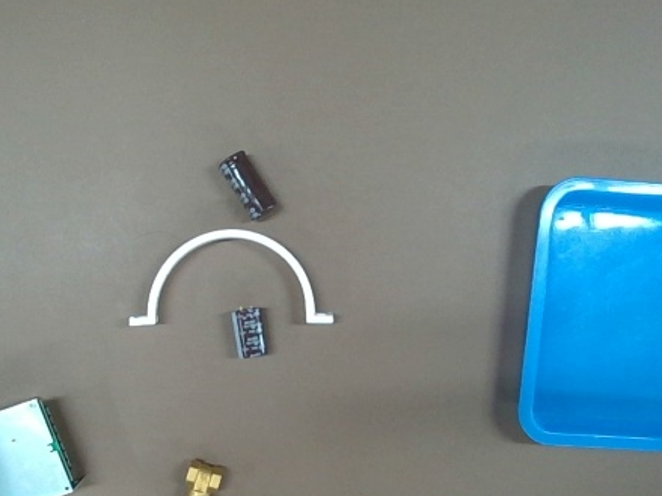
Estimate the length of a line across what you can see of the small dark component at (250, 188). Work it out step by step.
Real span ~ 6.3 cm
Edge pixels: (230, 157), (267, 214)
Span in pixels = sqrt((267 - 230)**2 + (214 - 157)**2) = 68 px
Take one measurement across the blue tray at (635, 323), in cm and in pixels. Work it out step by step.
Real span ~ 26.2 cm
Edge pixels: (630, 447), (645, 184)
Span in pixels = sqrt((645 - 630)**2 + (447 - 184)**2) = 263 px
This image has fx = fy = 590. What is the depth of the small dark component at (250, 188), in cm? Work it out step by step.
Depth = focal length * real span / span in pixels = 590 * 6.3 / 68 = 54.7 cm
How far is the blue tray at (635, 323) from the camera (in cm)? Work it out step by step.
Depth = focal length * real span / span in pixels = 590 * 26.2 / 263 = 58.8 cm
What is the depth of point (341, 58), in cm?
56.9
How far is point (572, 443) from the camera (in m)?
0.586
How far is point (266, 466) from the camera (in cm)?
61.0
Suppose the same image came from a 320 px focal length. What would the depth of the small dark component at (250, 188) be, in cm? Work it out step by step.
Depth = focal length * real span / span in pixels = 320 * 6.3 / 68 = 29.6 cm
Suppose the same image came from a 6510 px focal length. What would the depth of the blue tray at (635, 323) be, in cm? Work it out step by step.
Depth = focal length * real span / span in pixels = 6510 * 26.2 / 263 = 648.5 cm
